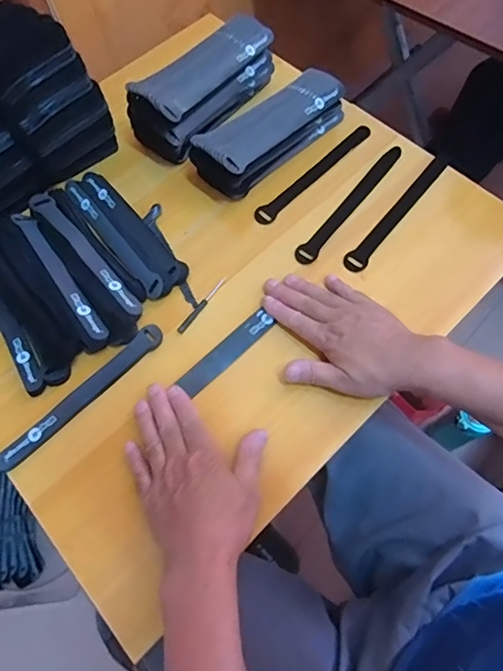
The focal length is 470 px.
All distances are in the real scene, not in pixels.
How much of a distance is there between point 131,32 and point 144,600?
0.785m

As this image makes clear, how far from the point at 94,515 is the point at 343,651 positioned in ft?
0.885

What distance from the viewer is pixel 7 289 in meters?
0.517

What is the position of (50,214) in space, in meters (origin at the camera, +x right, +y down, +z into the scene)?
(-0.231, -0.140, 0.544)

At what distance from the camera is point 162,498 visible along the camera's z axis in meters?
0.421

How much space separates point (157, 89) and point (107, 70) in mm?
285

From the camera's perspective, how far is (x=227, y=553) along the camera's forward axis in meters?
0.393

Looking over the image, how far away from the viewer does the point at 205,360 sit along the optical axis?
501 millimetres

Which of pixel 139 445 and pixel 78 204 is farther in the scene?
pixel 78 204

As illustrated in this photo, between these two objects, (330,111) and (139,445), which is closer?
(139,445)

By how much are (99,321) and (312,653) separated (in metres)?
0.376

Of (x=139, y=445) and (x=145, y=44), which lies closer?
(x=139, y=445)

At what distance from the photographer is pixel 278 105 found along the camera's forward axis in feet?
1.866

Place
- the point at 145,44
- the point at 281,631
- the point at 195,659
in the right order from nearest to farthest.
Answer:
the point at 195,659 → the point at 281,631 → the point at 145,44

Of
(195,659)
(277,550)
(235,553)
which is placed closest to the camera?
(195,659)

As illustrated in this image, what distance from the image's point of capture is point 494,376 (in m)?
0.405

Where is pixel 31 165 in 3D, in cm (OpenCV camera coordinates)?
(-24.9, -19.3, 53.5)

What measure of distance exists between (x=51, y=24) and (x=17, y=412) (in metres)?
0.401

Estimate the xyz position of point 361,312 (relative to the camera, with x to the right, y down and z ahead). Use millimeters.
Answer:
(111, -23, 475)

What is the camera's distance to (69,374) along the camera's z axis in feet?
1.639

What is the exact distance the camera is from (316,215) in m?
0.562

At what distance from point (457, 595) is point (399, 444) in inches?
6.05

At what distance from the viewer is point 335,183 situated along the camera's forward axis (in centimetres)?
58.0
